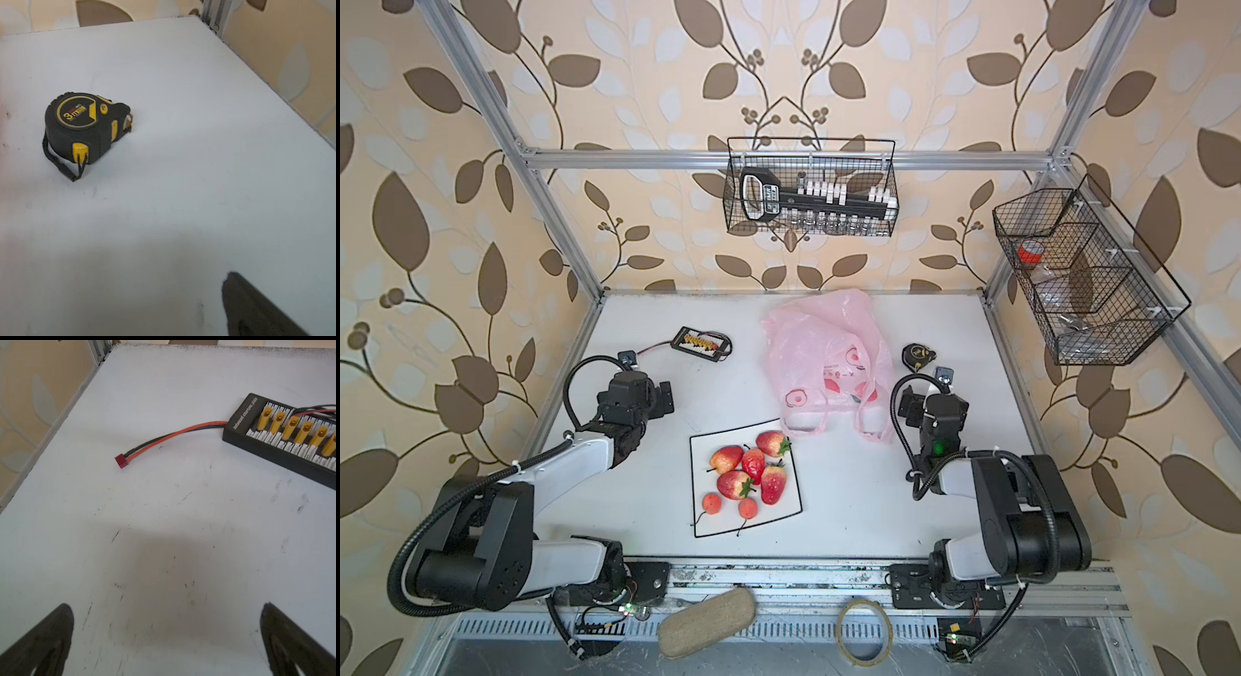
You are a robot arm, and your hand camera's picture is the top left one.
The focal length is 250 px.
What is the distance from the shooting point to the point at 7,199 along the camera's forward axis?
0.18 metres

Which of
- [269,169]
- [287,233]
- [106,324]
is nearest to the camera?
[106,324]

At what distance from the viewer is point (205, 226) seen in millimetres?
202

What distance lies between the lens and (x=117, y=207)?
0.641 feet

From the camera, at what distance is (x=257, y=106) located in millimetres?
299

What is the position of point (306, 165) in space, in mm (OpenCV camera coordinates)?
(112, -4, 258)

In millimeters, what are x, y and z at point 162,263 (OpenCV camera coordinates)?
(-6, 59, 179)

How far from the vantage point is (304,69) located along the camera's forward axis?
0.37m

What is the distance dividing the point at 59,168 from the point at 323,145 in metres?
0.24

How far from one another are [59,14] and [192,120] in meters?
0.29

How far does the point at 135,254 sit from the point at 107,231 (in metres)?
0.02

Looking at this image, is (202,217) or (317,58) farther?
(317,58)

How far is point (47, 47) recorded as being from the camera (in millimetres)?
322

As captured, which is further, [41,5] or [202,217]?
[41,5]

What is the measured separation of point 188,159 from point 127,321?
0.13m

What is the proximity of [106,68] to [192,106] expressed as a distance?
0.12 metres

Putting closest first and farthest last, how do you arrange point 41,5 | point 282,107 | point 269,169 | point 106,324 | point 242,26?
point 106,324
point 269,169
point 282,107
point 41,5
point 242,26

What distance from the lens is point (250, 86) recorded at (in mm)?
322

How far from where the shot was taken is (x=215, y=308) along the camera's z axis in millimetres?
171

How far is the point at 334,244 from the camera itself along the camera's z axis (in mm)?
215

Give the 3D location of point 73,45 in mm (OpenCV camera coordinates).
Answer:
(-133, -165, 333)
